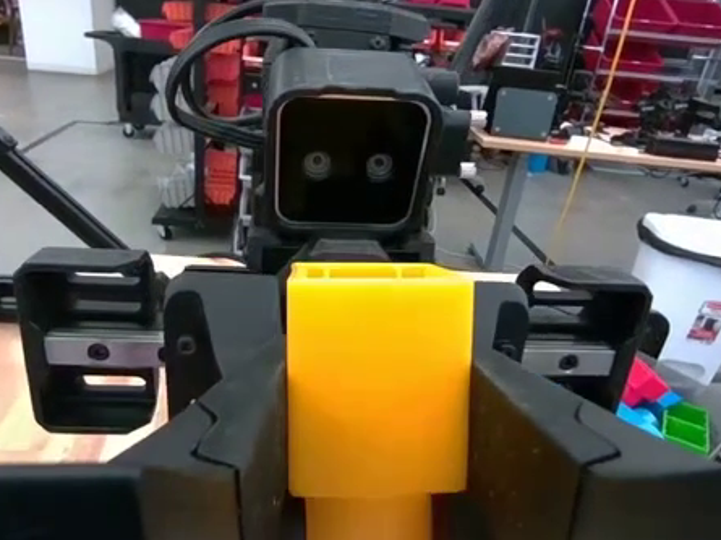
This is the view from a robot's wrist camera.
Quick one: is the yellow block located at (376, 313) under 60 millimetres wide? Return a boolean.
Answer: True
